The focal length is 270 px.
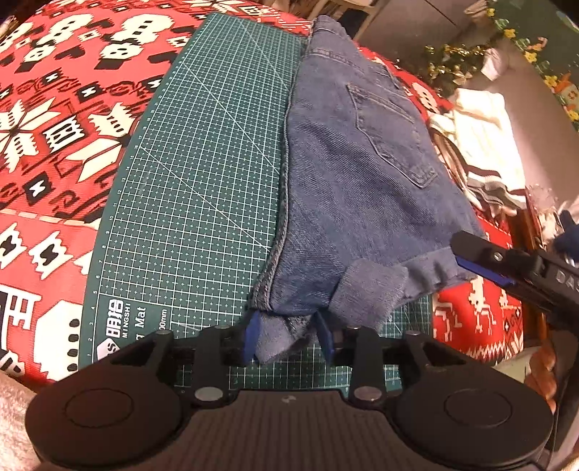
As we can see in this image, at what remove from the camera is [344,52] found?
0.26 metres

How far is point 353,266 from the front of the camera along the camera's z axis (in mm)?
196

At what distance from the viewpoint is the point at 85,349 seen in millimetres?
124

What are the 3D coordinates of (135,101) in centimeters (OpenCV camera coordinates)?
(-13.7, -13.5, 18.3)

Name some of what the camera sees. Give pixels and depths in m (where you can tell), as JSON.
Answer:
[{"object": "red patterned cloth", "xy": [54, 119]}, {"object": "green cutting mat", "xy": [202, 174], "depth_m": 0.191}]

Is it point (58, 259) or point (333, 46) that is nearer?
point (58, 259)

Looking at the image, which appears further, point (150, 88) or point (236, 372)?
point (150, 88)

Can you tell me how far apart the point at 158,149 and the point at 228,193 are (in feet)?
0.22

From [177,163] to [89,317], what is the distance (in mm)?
127

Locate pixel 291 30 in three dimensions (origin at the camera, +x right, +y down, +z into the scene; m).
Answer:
(0.003, -0.349, 0.318)

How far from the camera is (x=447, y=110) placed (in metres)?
0.45

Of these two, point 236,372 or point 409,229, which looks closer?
point 236,372

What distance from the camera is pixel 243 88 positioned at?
0.23 metres

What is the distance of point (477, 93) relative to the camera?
349 millimetres

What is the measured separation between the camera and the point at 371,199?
0.764ft

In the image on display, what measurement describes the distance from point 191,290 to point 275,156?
0.13 m

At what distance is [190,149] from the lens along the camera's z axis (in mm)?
192

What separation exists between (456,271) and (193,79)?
335 millimetres
